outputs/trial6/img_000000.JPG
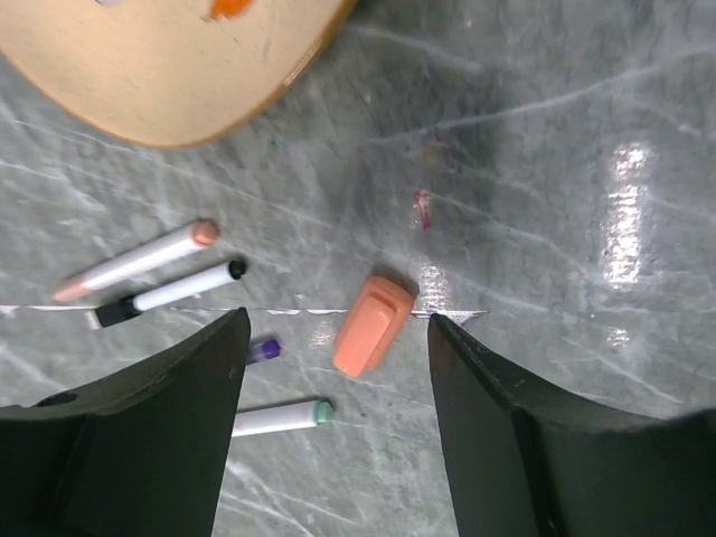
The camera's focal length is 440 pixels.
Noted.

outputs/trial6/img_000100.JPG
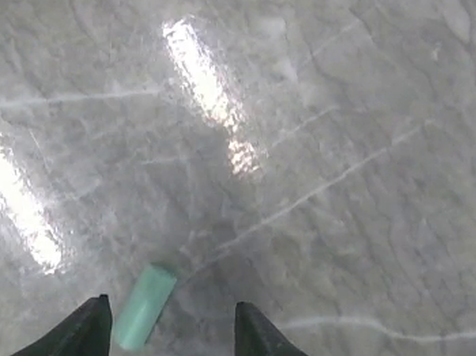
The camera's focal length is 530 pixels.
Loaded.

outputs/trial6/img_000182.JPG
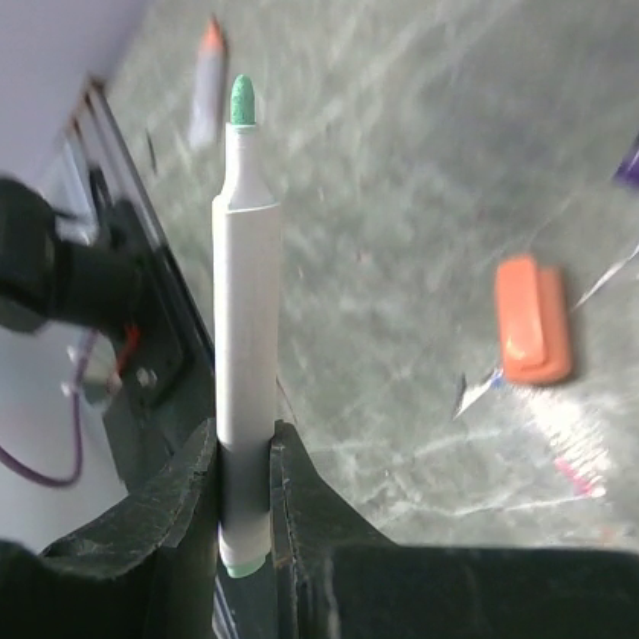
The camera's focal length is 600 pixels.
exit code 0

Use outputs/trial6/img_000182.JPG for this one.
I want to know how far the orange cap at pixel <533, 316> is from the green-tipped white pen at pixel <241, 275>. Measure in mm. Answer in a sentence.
In the real scene, the orange cap at pixel <533, 316> and the green-tipped white pen at pixel <241, 275> are separated by 141mm, point to point.

